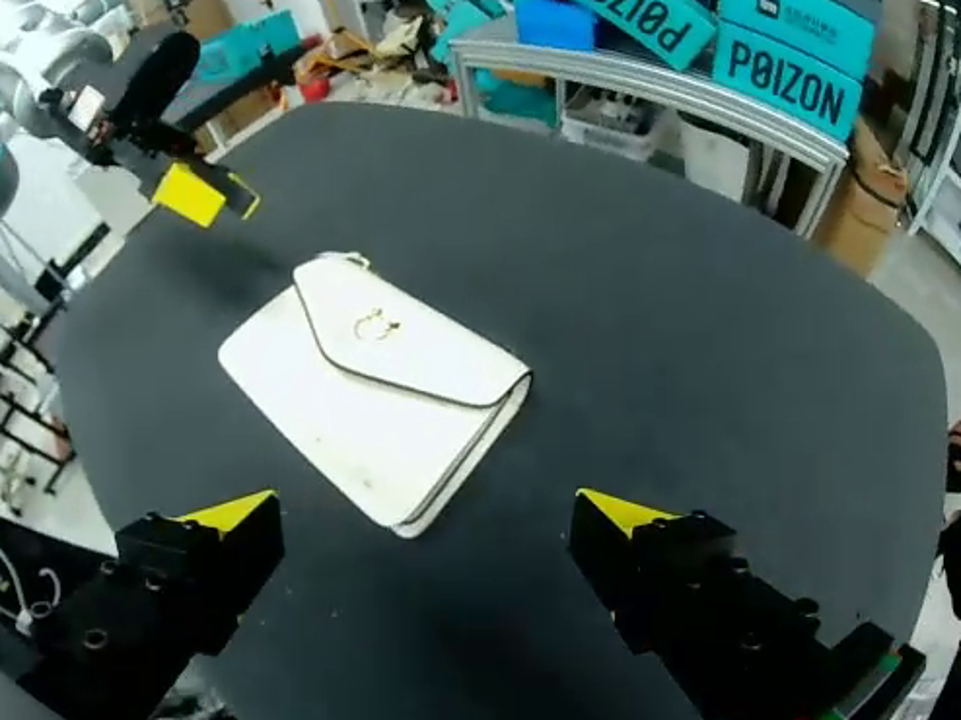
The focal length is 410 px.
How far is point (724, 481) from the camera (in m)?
0.226
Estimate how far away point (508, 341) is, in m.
0.326
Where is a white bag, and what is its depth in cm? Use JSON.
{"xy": [386, 392], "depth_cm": 25.6}
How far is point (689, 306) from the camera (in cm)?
30.8
